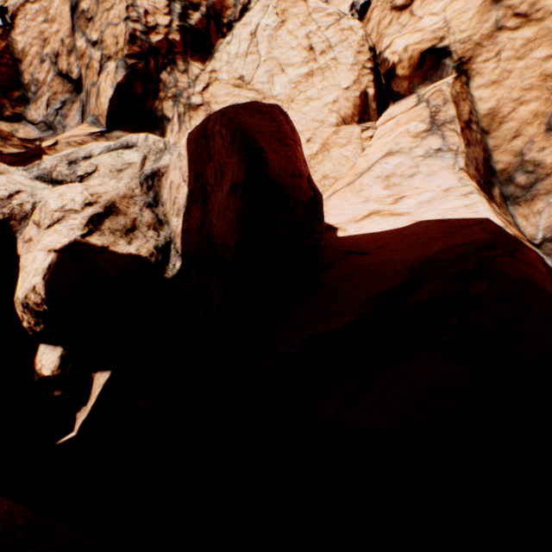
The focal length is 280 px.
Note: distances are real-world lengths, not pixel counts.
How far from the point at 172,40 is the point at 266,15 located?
6.34 metres

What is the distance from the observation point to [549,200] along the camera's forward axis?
10.9 m

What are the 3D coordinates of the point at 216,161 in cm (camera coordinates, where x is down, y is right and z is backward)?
(-204, -107, -492)

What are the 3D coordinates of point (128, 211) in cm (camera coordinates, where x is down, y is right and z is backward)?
(-150, -344, -643)

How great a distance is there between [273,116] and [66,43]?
66.9 feet

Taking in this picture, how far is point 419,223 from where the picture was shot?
6.04 m

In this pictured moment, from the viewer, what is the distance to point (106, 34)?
15.2 meters

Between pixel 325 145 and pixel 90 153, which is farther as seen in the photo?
pixel 325 145

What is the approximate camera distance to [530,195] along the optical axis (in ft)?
36.8

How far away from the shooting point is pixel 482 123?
12.1m

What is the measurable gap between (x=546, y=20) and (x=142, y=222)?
17.6 m

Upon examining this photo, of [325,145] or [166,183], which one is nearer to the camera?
[166,183]

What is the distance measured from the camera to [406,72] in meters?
14.4

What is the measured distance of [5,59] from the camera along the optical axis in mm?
17375

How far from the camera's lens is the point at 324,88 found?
49.3 feet

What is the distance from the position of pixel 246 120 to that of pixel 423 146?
8638mm

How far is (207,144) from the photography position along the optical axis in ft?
17.5

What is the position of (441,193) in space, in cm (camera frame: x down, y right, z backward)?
(-229, 460, -768)

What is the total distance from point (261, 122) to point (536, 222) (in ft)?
41.0

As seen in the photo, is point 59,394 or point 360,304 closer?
point 360,304

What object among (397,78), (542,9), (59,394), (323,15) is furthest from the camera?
(323,15)

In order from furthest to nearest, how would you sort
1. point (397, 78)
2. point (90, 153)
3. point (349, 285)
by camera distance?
point (397, 78) → point (90, 153) → point (349, 285)

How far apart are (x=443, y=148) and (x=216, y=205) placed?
9592mm
